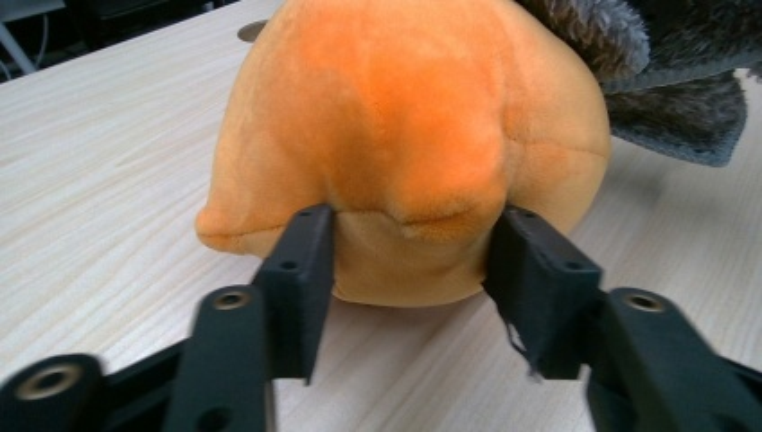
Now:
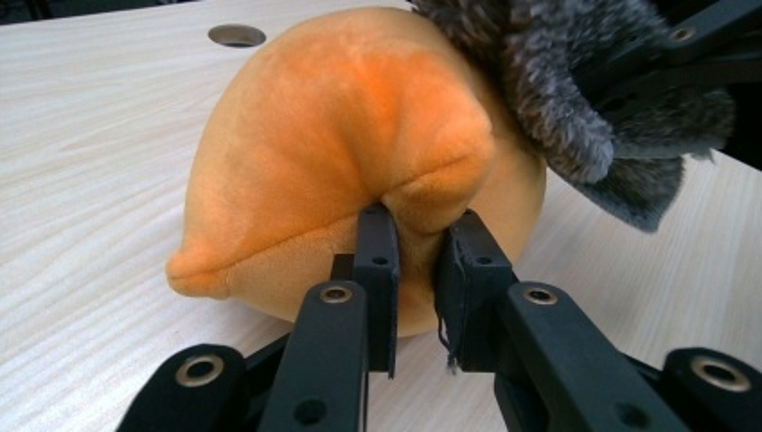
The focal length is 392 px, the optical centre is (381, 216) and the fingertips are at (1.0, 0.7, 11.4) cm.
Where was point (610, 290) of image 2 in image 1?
[710, 232]
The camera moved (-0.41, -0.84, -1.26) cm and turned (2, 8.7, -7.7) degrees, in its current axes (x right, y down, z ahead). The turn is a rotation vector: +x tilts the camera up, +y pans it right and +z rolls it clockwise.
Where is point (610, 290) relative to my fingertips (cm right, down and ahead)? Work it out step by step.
Match in image 1: (710, 232)
Lens distortion: small
Without the rotation = (710, 232) rotated by (-2, -8.7, 7.7) degrees = (615, 279)
Shift in y = 279 - 290 = -11 px
Pixels from centre = 279 - 216 = 63 px
Depth = (focal length × move down - pixels from centre × move ahead) / shift = (392 × (-0.84) - 63 × (-1.26)) / (-11) = (-329.28 - (-79.38)) / (-11) = -249.9 / (-11) = 22.7 cm
Right of the camera ≈ 13.4 cm
Down from the camera ≈ 4.4 cm
Offset = (right, down, depth) - fingertips = (13.4, 4.4, 22.7) - (1.0, 0.7, 11.4) = (12.4, 3.7, 11.3) cm
Between the fingers? no
